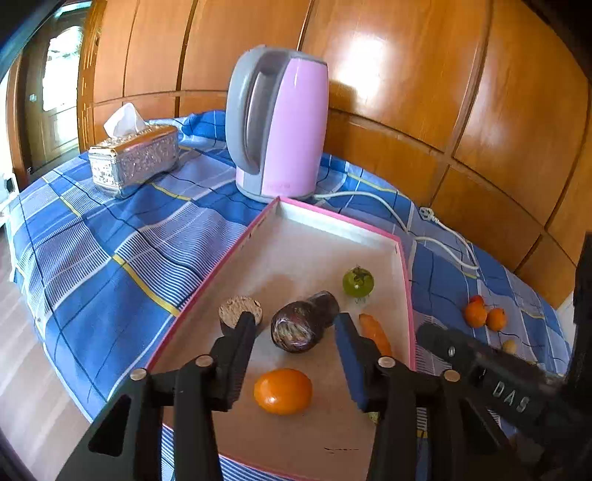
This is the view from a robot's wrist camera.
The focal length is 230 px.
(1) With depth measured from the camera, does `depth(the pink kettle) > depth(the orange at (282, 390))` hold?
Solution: yes
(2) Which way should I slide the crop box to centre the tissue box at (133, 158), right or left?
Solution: left
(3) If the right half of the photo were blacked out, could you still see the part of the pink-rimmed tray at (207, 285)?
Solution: yes
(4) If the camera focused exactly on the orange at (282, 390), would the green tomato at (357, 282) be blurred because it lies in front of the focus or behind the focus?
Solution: behind the focus
